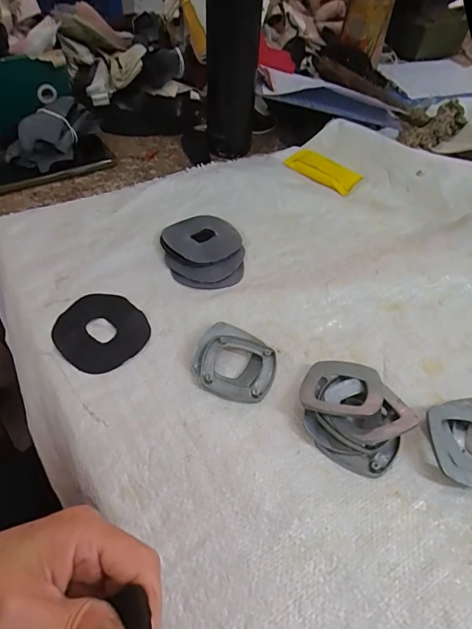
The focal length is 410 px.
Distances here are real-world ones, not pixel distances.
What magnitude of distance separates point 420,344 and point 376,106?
1.464 ft

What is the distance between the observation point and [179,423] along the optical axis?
317 millimetres

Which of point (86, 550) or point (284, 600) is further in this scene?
point (284, 600)

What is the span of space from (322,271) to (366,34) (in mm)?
511

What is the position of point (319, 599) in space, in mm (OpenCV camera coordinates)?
(51, 177, 254)

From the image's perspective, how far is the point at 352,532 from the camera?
0.920 ft

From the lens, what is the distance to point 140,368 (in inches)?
13.53

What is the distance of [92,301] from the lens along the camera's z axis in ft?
1.254

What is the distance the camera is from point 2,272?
42.3 cm

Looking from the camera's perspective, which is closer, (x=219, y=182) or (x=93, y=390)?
(x=93, y=390)

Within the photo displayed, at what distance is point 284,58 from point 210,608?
30.09 inches

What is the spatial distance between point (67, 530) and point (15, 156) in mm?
477

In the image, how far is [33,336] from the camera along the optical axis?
35.8cm

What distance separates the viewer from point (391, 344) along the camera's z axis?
0.385 m

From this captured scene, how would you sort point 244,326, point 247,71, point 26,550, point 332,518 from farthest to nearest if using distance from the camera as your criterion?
1. point 247,71
2. point 244,326
3. point 332,518
4. point 26,550

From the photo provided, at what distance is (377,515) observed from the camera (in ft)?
0.946

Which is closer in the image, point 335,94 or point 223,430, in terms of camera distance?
point 223,430

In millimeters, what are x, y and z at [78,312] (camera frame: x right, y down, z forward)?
(-146, -2, 373)

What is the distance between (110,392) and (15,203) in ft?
0.946

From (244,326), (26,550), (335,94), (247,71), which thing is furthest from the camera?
(335,94)

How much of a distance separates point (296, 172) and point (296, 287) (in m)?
0.220

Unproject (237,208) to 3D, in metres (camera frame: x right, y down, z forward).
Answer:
(0.002, -0.134, 0.515)

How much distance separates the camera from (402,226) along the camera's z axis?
19.91 inches
